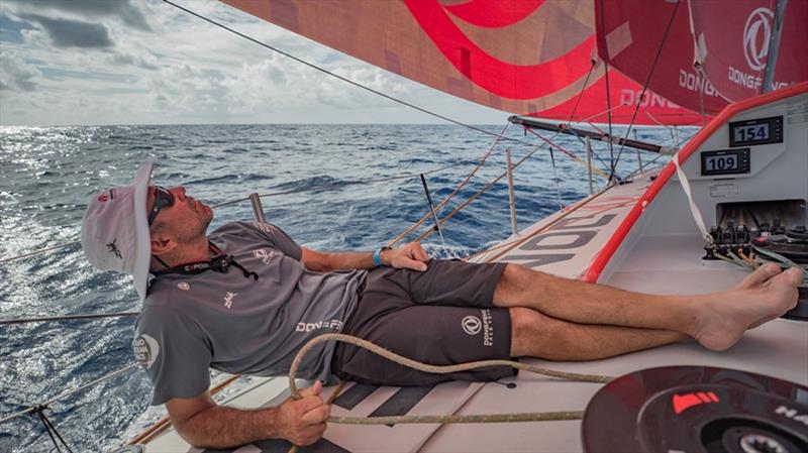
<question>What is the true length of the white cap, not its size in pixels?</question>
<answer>Best guess, 1.0 feet.</answer>
